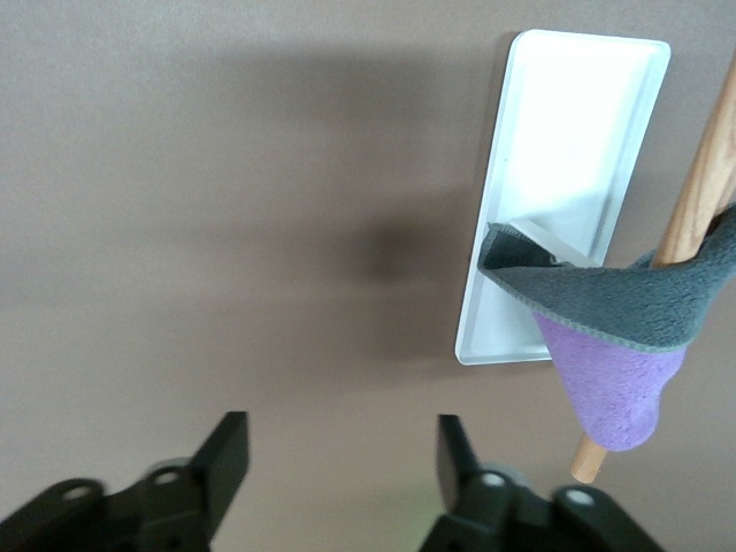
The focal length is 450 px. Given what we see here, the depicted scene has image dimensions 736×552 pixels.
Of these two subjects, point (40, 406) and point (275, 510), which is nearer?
point (40, 406)

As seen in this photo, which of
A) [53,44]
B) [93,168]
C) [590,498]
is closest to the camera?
[590,498]

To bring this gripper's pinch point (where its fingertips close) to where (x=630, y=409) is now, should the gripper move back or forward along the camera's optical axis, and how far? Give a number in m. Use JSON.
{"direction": "forward", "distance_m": 0.071}

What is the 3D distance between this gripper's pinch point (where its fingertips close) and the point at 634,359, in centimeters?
15.5

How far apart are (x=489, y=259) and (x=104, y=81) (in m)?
0.257

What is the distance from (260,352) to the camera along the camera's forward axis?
33.0 centimetres

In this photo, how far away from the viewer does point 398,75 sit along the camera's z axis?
0.262m

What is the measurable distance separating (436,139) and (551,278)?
11.2 centimetres

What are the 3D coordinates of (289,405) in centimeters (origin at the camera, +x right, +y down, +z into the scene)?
(-6.6, 10.0, 35.8)

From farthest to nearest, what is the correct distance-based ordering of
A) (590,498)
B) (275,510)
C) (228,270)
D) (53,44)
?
(275,510) → (228,270) → (53,44) → (590,498)

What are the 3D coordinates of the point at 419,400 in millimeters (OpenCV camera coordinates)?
(41, 103, 381)

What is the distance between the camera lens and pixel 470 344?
0.362m

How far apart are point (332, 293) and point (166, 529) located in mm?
237

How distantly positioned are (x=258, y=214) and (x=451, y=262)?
0.460ft

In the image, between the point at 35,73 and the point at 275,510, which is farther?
the point at 275,510

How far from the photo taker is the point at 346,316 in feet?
1.083

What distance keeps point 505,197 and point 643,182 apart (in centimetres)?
11.0

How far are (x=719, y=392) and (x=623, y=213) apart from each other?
0.262 metres

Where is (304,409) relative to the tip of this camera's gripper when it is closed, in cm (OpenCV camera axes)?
(-4.5, 4.3, 19.8)

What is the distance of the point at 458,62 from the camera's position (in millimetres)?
265

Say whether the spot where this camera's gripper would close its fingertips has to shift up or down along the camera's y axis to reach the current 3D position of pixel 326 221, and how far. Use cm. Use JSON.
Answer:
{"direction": "up", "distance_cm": 10.1}

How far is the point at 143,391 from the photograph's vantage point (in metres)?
0.326

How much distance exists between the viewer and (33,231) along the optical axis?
0.262 m

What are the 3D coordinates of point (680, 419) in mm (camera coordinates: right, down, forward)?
(322, 144, 460)

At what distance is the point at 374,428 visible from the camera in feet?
1.267

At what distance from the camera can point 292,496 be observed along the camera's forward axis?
40.5 centimetres

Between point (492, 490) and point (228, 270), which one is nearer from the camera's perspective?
point (492, 490)
